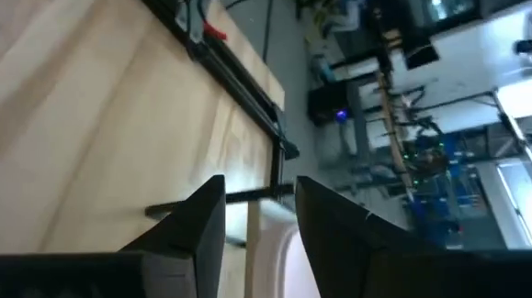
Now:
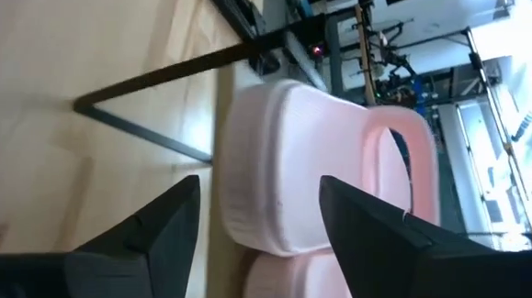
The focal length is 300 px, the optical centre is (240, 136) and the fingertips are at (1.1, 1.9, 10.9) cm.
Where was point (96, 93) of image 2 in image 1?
[161, 205]
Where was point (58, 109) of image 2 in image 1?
[135, 214]
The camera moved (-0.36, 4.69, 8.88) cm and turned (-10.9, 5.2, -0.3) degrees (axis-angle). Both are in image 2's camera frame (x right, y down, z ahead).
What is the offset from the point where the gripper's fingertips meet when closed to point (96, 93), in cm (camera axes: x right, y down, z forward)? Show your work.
In image 1: (161, 205)
Lens distortion: small
Without the rotation = (161, 205) rotated by (10.9, -5.2, 0.3) degrees = (133, 147)
Disparity in y = 147 - 93 = 54 px
Pixels from centre = 147 - 136 = 11 px
Depth = (focal length · move down - pixels from centre · move ahead) / disparity = (300 · 4.69 - 11 · 8.88) / 54 = (1407 - 97.68) / 54 = 1309.32 / 54 = 24.2 cm
Right of the camera = (x - centre x) · depth / focal length = (96 - 240) · 24.2 / 300 = -11.6 cm
Down from the camera = (y - centre y) · depth / focal length = (93 - 136) · 24.2 / 300 = -3.5 cm
Offset = (right, down, depth) - fingertips = (-11.6, -3.5, 24.2) - (1.1, 1.9, 10.9) = (-12.7, -5.4, 13.3) cm
Would closing now pinch that exact spot? no
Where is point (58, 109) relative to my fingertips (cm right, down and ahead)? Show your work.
In image 1: (135, 214)
Lens distortion: small
Without the rotation = (135, 214) rotated by (10.9, -5.2, 0.3) degrees = (107, 156)
Disparity in x = 107 - 58 = 49 px
Pixels from centre = 107 - 240 = -133 px
Depth = (focal length · move right - pixels from centre · move ahead) / disparity = (300 · (-0.36) - (-133) · 8.88) / 49 = (-108 - (-1181.04)) / 49 = 1073.04 / 49 = 21.9 cm
Right of the camera = (x - centre x) · depth / focal length = (58 - 240) · 21.9 / 300 = -13.3 cm
Down from the camera = (y - centre y) · depth / focal length = (109 - 136) · 21.9 / 300 = -2.0 cm
Offset = (right, down, depth) - fingertips = (-13.3, -2.0, 21.9) - (1.1, 1.9, 10.9) = (-14.4, -3.9, 11.0) cm
Would closing now pinch that exact spot? no
